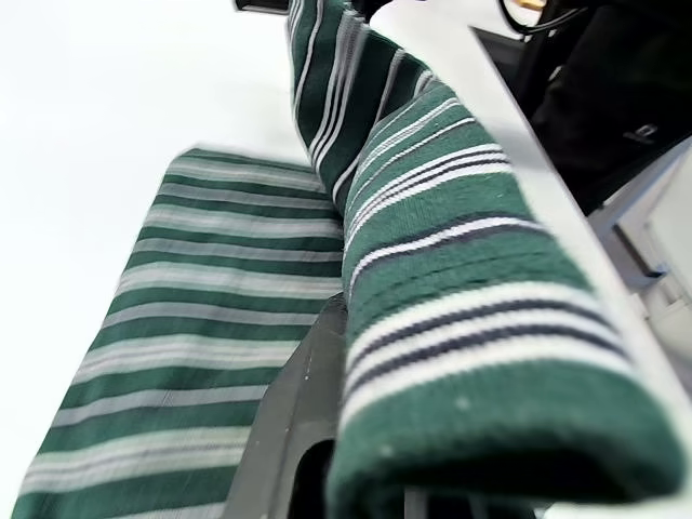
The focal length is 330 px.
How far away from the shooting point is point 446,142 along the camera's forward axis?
7.8 cm

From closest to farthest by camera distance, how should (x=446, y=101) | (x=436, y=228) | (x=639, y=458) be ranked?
(x=639, y=458), (x=436, y=228), (x=446, y=101)

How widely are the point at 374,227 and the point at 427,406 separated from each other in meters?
0.04

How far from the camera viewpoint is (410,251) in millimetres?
61

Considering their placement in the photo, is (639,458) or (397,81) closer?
(639,458)

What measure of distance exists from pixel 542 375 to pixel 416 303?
2.2 centimetres

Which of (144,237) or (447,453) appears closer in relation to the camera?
(447,453)

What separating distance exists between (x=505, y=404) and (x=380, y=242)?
36 millimetres

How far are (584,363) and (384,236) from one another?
39 mm

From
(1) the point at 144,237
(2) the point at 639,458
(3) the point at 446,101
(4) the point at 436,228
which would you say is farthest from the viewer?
(1) the point at 144,237

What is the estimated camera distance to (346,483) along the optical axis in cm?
4.9

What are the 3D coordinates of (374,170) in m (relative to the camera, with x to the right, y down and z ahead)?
(0.005, -0.029, 0.089)

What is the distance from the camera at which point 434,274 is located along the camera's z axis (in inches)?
2.35

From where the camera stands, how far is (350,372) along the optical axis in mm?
60

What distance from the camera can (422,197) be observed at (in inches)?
2.65

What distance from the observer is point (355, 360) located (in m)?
0.06

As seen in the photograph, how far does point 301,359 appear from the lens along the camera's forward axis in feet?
0.22

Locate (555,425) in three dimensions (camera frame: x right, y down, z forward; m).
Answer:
(0.025, 0.019, 0.042)

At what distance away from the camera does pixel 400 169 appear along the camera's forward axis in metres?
0.08

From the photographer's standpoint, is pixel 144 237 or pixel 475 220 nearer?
pixel 475 220

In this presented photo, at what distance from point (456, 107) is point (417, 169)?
0.03 m

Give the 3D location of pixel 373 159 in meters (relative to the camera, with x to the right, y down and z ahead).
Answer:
(0.005, -0.034, 0.094)
